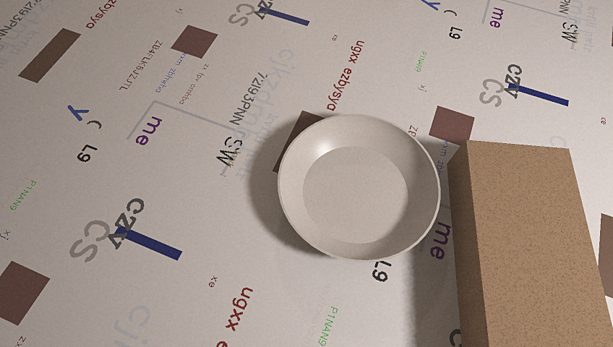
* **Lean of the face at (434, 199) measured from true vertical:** 26°
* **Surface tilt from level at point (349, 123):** 56°
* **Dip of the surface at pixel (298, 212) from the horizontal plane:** 41°
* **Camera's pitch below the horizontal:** 64°
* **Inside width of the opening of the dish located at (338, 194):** 5.5 inches
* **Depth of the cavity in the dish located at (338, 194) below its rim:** 0.9 inches
